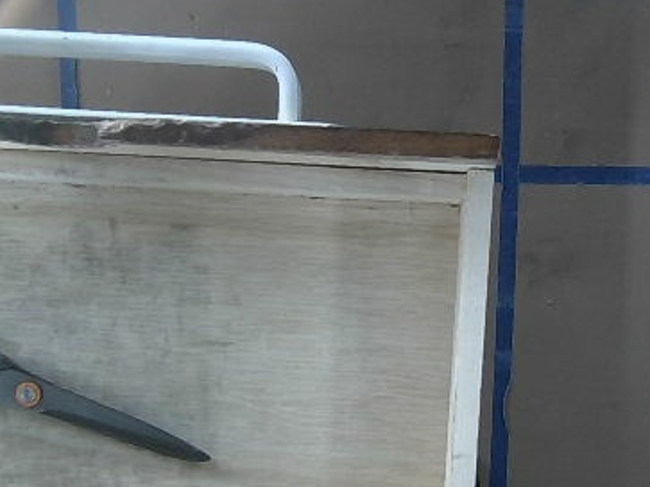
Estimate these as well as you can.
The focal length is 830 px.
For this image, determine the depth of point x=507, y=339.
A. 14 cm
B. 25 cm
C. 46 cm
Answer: C
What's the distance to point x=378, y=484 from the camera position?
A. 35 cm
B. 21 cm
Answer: A
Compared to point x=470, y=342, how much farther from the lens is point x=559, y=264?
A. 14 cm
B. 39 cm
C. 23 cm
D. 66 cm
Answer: A
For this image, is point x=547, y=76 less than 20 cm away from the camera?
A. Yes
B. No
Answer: B
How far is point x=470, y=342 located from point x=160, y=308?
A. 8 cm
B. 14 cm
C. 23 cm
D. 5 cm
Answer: B
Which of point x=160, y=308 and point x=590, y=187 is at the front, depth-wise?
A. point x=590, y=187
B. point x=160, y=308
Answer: B
